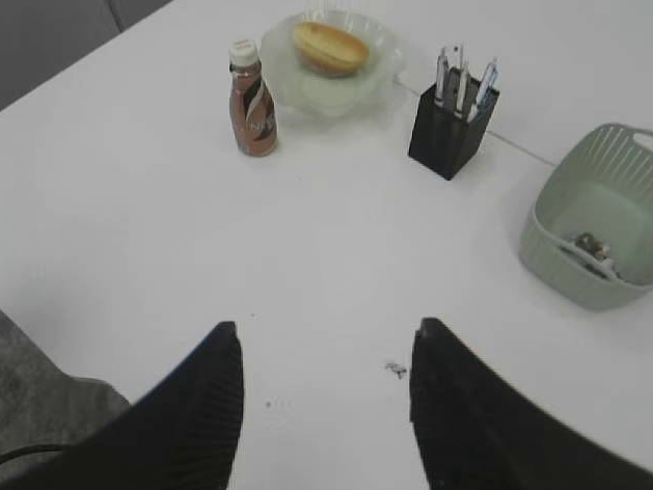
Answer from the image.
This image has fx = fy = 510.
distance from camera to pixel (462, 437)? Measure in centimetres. Roughly 8.2 centimetres from the viewpoint.
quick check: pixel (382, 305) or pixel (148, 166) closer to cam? Pixel (382, 305) is closer to the camera.
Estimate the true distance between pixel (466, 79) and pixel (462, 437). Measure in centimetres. Straight line: 61.8 centimetres.
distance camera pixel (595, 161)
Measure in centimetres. 65.5 centimetres or so.
